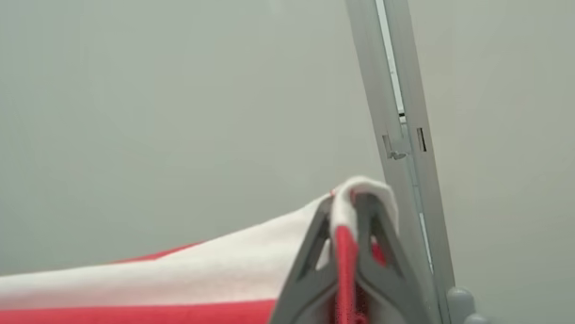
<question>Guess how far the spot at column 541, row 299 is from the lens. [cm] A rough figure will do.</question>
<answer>56</answer>
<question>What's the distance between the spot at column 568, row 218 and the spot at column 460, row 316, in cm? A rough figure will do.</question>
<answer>20</answer>
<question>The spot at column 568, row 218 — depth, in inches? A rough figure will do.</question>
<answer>20</answer>
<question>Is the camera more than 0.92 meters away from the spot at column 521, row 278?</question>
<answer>No</answer>
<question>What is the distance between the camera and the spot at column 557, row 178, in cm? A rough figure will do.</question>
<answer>50</answer>
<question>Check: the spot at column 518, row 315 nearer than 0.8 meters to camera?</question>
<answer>Yes</answer>
